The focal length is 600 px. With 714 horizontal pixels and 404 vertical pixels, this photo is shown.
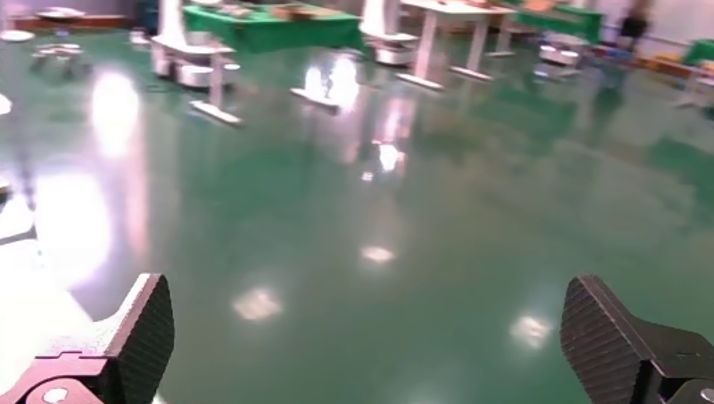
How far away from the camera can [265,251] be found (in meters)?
2.34

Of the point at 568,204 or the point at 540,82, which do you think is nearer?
the point at 568,204

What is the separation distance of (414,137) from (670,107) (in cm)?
283.3

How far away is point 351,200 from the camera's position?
285.5cm

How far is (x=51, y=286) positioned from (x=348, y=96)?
362.4cm

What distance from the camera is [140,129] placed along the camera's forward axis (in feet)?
11.03

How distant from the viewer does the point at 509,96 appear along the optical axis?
195.77 inches

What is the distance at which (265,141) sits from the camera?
341.9 centimetres

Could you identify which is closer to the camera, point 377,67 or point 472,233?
point 472,233

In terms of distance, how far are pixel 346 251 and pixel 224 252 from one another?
487mm

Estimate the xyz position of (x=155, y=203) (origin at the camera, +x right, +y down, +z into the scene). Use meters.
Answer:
(-0.884, 0.007, 2.585)

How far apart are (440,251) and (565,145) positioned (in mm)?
1883

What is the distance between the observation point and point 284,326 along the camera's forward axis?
1.92m

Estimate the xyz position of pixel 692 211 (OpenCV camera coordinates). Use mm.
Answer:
(1813, 58, 3321)

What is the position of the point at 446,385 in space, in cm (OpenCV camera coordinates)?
(26.6, 55.4, 177.3)

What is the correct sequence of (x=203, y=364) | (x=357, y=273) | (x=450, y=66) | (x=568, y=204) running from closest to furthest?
1. (x=203, y=364)
2. (x=357, y=273)
3. (x=568, y=204)
4. (x=450, y=66)

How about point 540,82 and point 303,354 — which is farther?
point 540,82

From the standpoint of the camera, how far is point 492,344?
6.543 feet

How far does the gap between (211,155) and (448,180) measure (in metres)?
1.26

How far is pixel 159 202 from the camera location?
2608mm

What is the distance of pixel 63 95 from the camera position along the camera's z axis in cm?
373.3

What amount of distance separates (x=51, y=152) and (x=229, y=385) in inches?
74.38

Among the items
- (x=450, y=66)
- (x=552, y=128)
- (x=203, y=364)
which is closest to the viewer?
(x=203, y=364)
